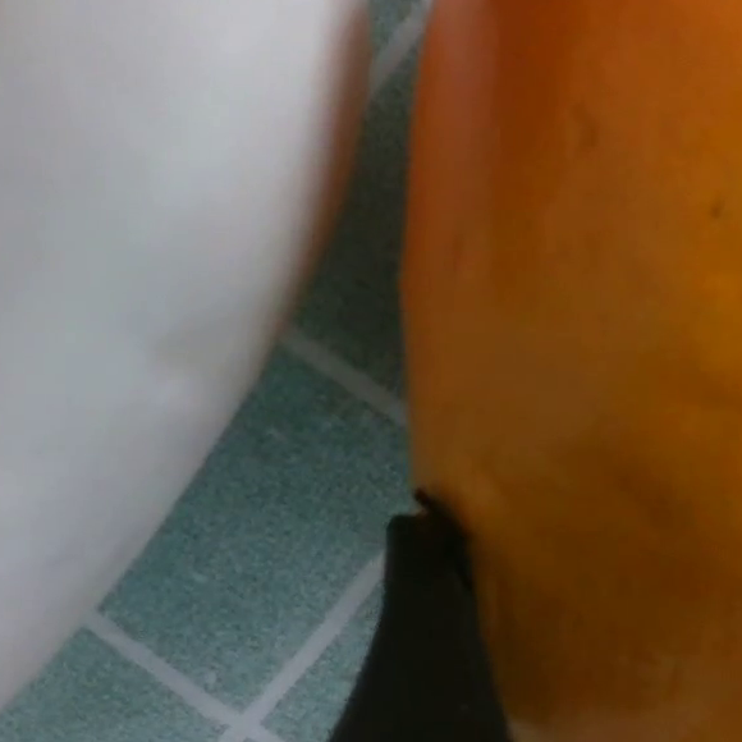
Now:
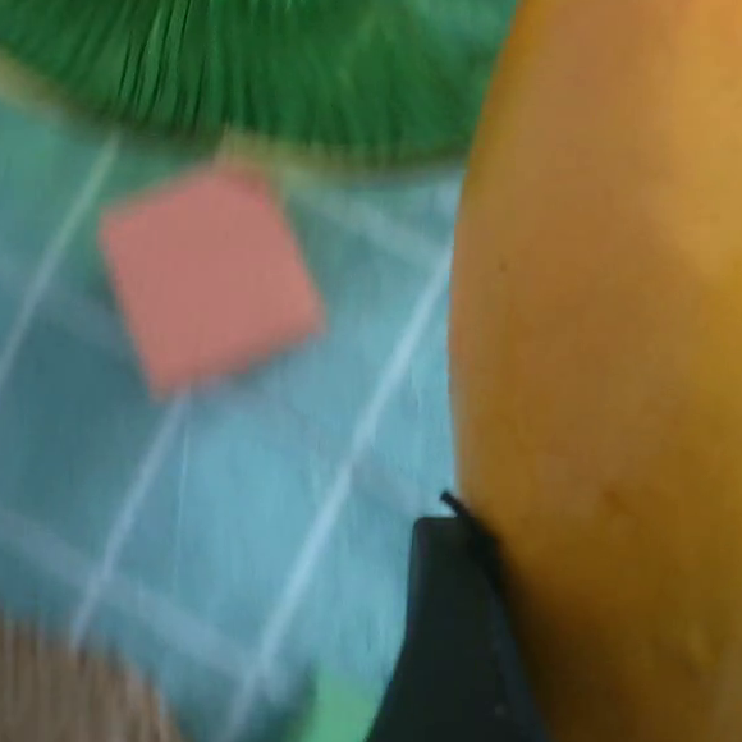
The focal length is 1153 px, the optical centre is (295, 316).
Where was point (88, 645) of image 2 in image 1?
out of view
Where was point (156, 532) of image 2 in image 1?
out of view
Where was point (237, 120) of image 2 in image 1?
out of view
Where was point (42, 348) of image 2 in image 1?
out of view
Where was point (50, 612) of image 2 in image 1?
out of view
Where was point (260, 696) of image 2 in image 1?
out of view
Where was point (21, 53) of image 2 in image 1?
out of view
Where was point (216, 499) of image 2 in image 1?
out of view
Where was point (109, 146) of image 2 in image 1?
out of view
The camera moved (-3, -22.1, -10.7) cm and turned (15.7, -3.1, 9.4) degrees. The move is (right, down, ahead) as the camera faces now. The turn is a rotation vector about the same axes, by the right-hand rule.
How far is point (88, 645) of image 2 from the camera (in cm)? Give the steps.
Same point in image 1: out of view, so can't triangulate
Estimated depth ~ 26.5 cm
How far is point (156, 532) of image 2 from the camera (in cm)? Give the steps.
Same point in image 1: out of view, so can't triangulate
Estimated depth ~ 26.6 cm
